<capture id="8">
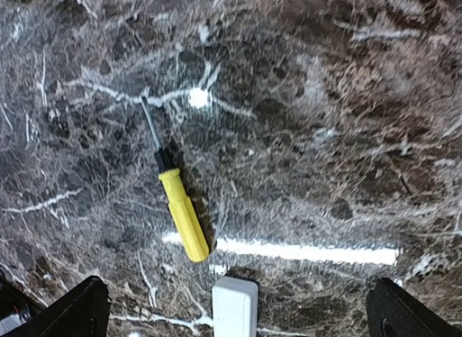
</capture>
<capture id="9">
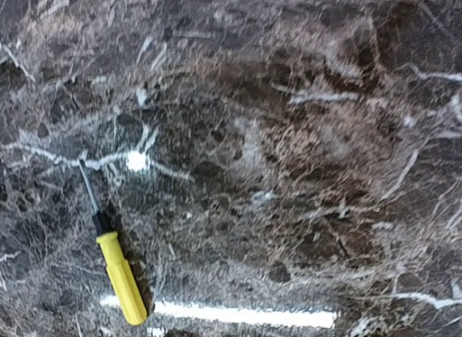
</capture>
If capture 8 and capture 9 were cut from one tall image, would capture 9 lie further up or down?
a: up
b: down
a
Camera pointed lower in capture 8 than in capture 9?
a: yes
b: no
a
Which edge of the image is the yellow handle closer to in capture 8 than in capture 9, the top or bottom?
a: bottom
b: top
b
